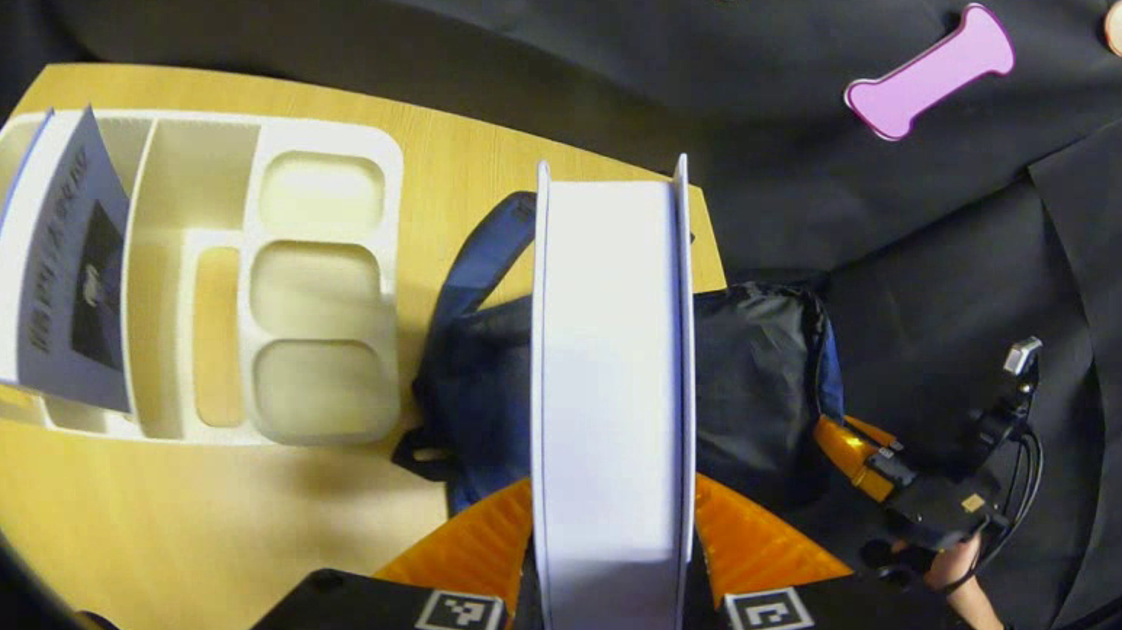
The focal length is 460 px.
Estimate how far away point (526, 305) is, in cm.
45.5
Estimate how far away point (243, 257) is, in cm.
21.1
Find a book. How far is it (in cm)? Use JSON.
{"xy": [611, 282], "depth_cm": 10.9}
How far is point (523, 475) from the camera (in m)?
0.42
